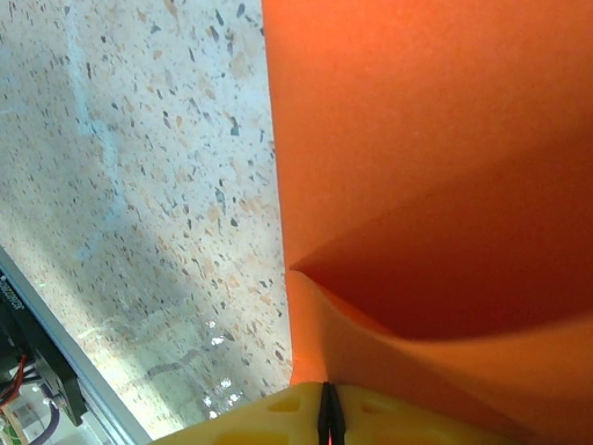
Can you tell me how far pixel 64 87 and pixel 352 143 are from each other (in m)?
0.108

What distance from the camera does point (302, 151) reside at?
0.235 ft

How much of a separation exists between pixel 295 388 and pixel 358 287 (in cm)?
2.4

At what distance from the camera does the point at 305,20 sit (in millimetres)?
62

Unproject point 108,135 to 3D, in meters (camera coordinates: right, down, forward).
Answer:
(-0.051, -0.024, 0.127)

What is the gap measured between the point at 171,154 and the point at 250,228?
2.8cm

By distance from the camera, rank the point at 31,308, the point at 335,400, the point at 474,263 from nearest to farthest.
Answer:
the point at 474,263 < the point at 335,400 < the point at 31,308

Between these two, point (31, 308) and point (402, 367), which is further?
point (31, 308)

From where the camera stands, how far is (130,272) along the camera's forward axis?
0.515 ft

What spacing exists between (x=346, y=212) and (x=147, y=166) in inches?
2.61

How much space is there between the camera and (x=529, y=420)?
5.8 centimetres

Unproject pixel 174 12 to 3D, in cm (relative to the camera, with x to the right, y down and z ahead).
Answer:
(-2.2, -3.8, 8.4)

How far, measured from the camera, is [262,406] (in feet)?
0.250

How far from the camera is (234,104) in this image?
82 millimetres

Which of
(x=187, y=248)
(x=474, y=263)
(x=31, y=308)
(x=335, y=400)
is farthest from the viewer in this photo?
(x=31, y=308)

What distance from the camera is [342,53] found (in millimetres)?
59

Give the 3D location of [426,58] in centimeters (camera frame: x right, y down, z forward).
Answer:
(1.5, -1.9, 5.1)

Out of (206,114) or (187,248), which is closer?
(206,114)

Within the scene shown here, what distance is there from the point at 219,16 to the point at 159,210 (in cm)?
5.9

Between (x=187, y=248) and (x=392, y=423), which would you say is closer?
(x=392, y=423)

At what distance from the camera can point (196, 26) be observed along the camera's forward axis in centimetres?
8.2

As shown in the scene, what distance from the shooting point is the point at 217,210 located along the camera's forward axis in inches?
3.94

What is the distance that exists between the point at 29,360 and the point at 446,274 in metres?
0.403
